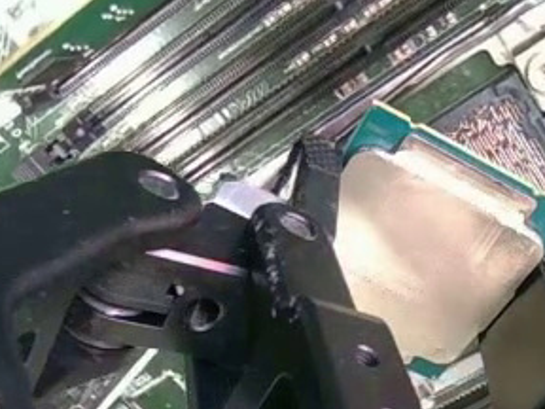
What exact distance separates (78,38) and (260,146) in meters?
0.04

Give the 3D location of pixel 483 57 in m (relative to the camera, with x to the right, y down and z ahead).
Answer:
(0.044, -0.031, 0.156)

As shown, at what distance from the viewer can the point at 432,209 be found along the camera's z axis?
13.6 centimetres

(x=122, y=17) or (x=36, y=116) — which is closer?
(x=122, y=17)

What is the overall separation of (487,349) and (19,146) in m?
0.11

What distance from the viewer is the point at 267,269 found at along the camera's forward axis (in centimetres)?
10.1

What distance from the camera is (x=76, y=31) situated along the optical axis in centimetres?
13.9

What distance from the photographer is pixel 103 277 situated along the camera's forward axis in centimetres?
10.2

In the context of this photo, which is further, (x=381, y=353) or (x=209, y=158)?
(x=209, y=158)

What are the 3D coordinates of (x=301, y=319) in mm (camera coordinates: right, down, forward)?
(3, 13, 88)

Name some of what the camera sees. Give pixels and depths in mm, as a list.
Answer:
- cpu (436, 241): 139 mm

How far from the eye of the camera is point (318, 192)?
0.411ft

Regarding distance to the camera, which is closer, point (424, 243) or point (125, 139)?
point (424, 243)

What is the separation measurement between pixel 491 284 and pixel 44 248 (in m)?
0.09

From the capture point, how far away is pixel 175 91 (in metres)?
0.17

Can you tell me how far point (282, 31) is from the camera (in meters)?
0.16

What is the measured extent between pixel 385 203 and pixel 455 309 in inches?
1.11

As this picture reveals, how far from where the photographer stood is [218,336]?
10.7 cm
